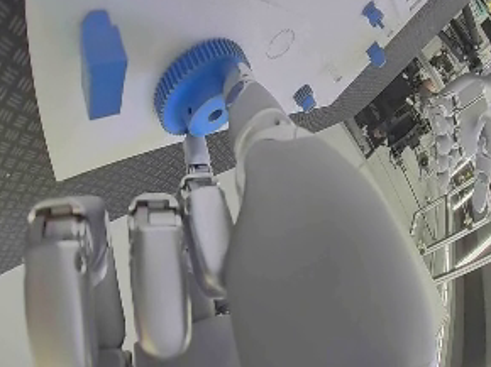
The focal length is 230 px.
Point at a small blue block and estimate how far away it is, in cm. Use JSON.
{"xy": [104, 61], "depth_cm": 5.8}
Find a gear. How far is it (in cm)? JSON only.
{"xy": [198, 88], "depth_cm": 12.3}
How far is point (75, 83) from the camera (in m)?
0.08
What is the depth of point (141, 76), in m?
0.11
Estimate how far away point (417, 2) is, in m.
0.21
